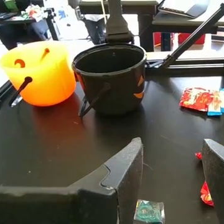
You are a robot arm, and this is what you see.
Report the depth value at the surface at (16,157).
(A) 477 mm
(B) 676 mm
(A) 477 mm
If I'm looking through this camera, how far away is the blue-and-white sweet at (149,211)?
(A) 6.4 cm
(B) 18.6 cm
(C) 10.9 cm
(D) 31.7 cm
(D) 31.7 cm
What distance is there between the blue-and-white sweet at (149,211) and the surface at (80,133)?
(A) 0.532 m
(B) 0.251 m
(B) 0.251 m
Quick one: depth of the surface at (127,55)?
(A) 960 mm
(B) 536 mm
(B) 536 mm
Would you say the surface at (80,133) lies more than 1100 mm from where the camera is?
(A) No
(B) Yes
(A) No
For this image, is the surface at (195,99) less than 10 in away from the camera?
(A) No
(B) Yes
(A) No
